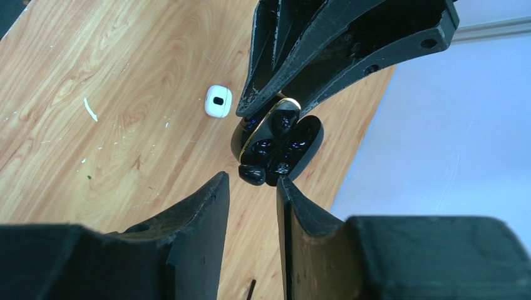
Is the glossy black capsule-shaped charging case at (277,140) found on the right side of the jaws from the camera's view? Yes.
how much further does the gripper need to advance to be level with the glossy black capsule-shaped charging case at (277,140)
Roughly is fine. 3 centimetres.
